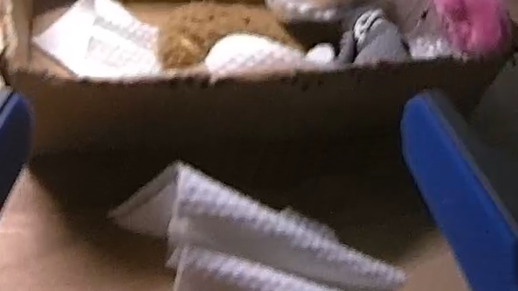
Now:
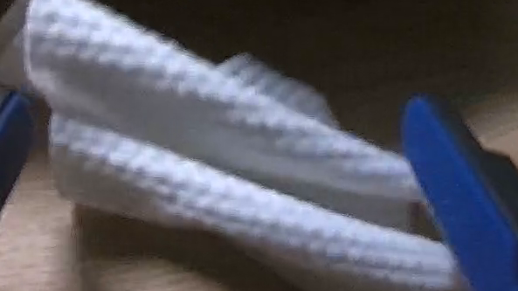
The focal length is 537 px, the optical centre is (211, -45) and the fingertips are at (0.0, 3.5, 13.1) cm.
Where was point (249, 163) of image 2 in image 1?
[300, 268]
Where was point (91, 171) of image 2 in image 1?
[207, 279]
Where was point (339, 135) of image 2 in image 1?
[349, 251]
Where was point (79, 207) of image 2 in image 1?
out of view
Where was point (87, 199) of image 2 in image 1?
out of view
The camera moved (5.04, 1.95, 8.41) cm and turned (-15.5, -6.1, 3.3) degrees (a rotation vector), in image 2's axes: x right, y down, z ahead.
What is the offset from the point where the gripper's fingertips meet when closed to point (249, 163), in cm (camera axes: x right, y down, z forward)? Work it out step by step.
Same point in image 1: (300, 268)
Lens distortion: too large to triangulate
Depth by eye ≈ 11.2 cm
Right of the camera ≈ 0.8 cm
Down from the camera ≈ 4.6 cm
Offset = (right, down, depth) - fingertips = (0.8, 4.6, 11.2) - (0.0, 3.5, 13.1) = (0.8, 1.1, -1.9) cm
Between the fingers? yes
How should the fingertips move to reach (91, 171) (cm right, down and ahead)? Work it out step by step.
Same point in image 1: (207, 279)
Lens distortion: significant, but it mostly cancels in the depth
Corrected for the turn = (207, 279) rotated by (15.5, 6.1, -3.3) degrees = (275, 104)
Parallax in x = 275 - 91 = 184 px
Pixels from centre = 275 - 211 = 64 px
Depth = (focal length · move right - pixels from centre · move ahead) / parallax = (537 · 5.04 - 64 · 8.41) / 184 = (2706.48 - 538.24) / 184 = 2168.24 / 184 = 11.8 cm
Right of the camera ≈ -2.9 cm
Down from the camera ≈ 5.1 cm
Offset = (right, down, depth) - fingertips = (-2.9, 5.1, 11.8) - (0.0, 3.5, 13.1) = (-2.9, 1.6, -1.3) cm
Between the fingers? maybe
